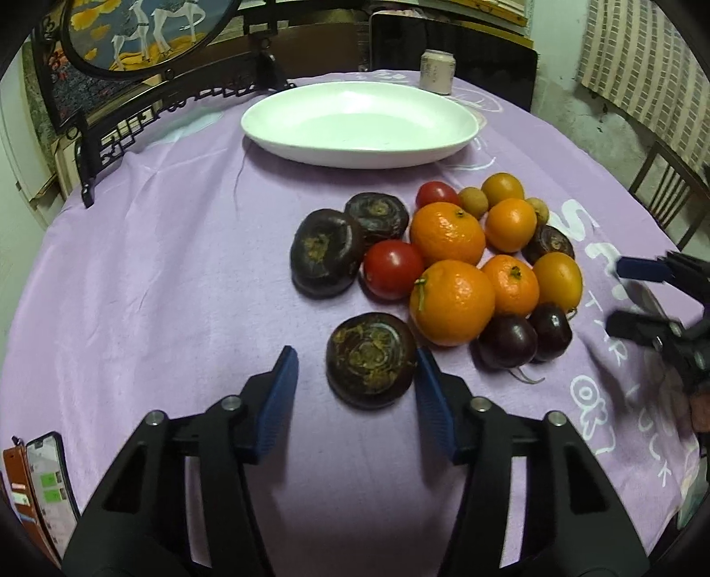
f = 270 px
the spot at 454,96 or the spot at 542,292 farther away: the spot at 454,96
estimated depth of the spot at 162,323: 5.1 inches
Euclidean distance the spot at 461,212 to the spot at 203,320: 6.1 inches
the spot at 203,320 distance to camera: 5.2 inches
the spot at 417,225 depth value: 5.6 inches
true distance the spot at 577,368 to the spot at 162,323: 9.7 inches
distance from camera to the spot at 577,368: 4.6 inches
